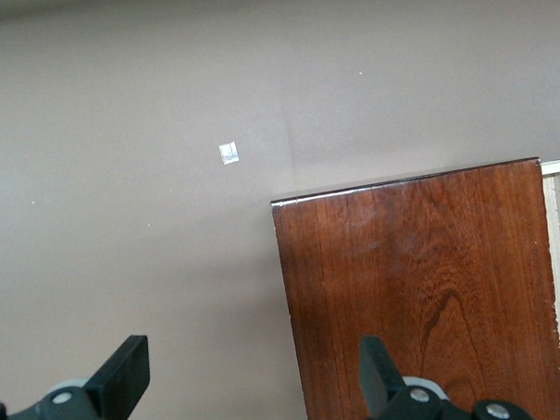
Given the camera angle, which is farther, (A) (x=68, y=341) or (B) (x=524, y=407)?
(A) (x=68, y=341)

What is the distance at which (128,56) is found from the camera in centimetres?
53.9

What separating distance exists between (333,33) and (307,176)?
21.4 centimetres

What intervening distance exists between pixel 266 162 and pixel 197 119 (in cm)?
12.2

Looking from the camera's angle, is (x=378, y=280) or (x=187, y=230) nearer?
(x=378, y=280)

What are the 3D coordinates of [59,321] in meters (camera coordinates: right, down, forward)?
(-0.353, 0.179, 0.565)

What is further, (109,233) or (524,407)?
(109,233)

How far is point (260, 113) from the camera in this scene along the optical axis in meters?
0.54

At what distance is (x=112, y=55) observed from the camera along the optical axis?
21.22 inches

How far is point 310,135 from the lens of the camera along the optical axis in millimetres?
543

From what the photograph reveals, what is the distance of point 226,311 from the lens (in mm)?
561

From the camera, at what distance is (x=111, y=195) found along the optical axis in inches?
21.72

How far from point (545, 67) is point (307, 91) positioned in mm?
353

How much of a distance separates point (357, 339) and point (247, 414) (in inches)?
12.96

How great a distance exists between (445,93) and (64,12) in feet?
1.92

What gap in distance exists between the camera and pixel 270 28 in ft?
1.75

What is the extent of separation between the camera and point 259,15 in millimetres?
533

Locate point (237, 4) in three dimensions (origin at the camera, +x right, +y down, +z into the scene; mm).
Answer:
(-63, -306, 532)

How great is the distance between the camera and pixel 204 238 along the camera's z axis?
55.4 cm

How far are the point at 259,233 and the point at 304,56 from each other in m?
0.27

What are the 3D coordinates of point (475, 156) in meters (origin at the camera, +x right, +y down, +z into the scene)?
(0.295, -0.080, 0.542)
